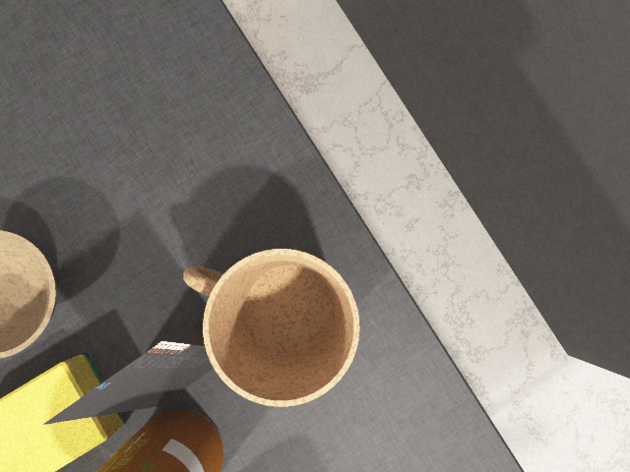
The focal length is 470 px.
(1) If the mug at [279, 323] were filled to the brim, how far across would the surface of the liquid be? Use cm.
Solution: 8.0 centimetres
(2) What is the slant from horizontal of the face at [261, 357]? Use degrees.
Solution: 85 deg
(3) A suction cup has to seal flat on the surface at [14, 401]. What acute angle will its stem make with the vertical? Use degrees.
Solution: 1 deg
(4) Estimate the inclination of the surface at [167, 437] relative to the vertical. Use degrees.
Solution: 0 deg
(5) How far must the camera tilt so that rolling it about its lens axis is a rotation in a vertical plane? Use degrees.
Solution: 87 deg
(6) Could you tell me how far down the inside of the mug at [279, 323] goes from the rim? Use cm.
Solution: 8.7 centimetres
